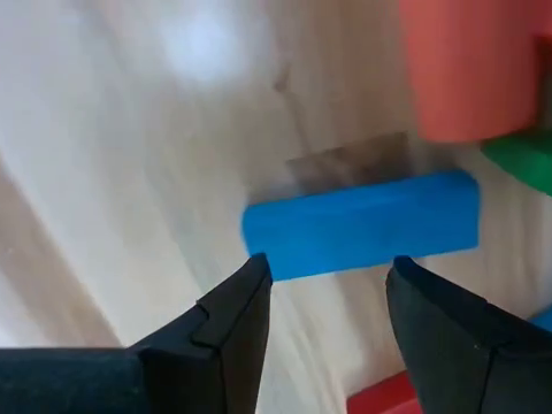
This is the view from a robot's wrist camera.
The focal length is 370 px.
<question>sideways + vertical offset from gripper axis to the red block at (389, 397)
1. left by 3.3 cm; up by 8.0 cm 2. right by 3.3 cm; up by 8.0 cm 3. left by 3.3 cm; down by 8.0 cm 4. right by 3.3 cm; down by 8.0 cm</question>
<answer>4.</answer>
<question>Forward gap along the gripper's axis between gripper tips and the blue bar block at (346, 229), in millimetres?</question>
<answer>12 mm.</answer>
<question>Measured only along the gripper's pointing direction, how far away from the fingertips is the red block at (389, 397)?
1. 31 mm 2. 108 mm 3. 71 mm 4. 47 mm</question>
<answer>1.</answer>
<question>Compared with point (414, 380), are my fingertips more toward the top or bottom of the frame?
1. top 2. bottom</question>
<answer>1.</answer>
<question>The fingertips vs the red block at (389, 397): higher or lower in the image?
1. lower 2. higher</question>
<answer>2.</answer>
